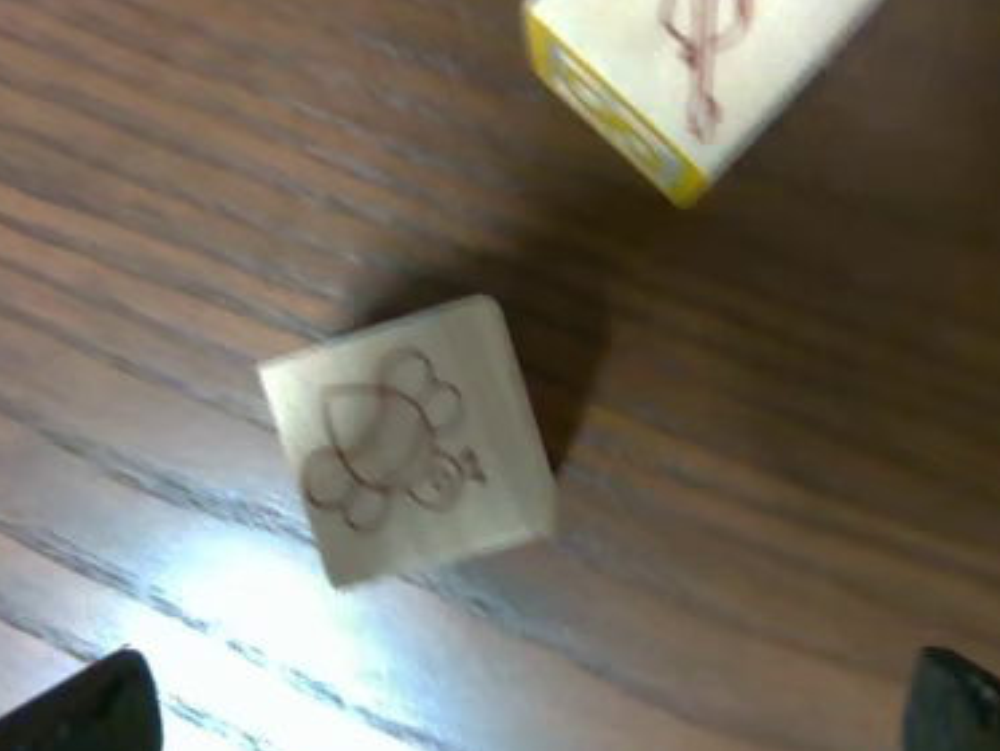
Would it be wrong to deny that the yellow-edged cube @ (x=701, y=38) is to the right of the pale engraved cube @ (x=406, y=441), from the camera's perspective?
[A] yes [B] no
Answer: A
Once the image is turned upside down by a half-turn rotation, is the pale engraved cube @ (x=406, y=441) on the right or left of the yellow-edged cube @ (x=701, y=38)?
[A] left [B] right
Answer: B
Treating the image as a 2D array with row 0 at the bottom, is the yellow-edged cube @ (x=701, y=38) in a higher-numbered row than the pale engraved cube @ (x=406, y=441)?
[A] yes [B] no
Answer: A
